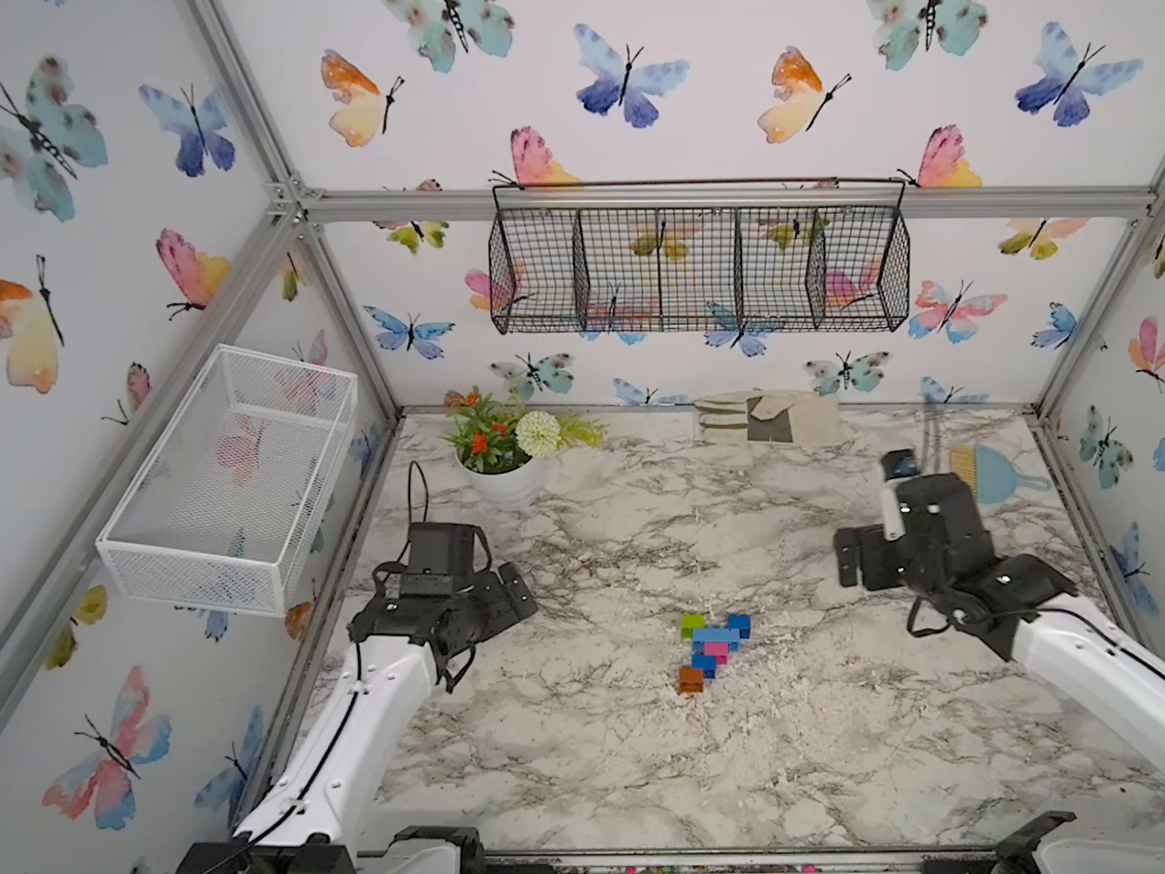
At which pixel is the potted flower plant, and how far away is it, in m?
(500, 449), 0.979 m
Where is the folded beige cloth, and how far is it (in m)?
(782, 417), 1.222 m
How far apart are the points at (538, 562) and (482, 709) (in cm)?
22.4
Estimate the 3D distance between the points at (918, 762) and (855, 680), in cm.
12.2
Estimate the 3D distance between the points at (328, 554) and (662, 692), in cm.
58.7
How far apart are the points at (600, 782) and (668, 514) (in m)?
0.412
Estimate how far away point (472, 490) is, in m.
1.081
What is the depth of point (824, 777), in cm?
84.2
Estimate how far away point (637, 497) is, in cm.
111.2
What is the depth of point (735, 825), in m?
0.809
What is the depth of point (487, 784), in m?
0.840
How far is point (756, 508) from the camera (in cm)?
110.1
